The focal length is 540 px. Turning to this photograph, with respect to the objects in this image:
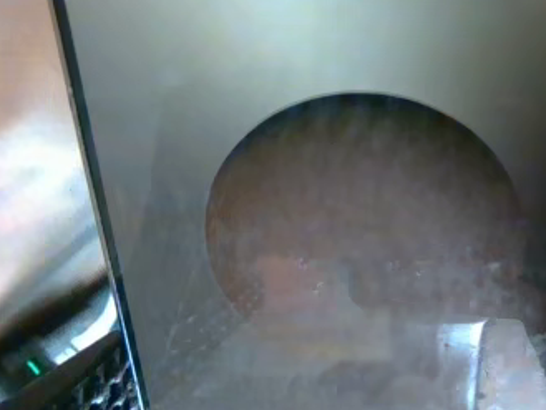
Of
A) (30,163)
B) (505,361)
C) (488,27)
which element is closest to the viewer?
(488,27)

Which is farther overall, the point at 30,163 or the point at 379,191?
the point at 30,163

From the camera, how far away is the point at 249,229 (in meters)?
0.086

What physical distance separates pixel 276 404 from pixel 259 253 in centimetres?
3.1

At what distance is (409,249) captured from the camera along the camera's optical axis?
0.082 m

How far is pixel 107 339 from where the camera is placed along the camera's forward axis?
9.5 centimetres

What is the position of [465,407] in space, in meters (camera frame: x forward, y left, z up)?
(0.091, -0.033, -0.035)

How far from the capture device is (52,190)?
421 mm

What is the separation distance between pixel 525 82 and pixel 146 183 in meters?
0.056

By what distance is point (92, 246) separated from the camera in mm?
566

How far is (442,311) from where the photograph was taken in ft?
0.278

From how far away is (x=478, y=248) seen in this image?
0.258ft

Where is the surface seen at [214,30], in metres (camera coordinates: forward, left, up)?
(0.072, 0.007, 0.023)

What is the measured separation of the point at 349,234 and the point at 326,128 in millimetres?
17

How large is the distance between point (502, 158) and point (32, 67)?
29.7cm

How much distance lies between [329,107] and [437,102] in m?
0.015

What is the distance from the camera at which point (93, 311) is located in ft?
2.041

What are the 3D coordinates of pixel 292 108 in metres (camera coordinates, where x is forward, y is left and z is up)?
(0.075, -0.003, 0.013)

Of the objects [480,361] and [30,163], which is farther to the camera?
[30,163]

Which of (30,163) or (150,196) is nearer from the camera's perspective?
(150,196)

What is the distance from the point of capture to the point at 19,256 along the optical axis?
1.455 ft

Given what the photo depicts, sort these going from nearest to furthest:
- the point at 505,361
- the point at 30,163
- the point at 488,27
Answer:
the point at 488,27, the point at 505,361, the point at 30,163
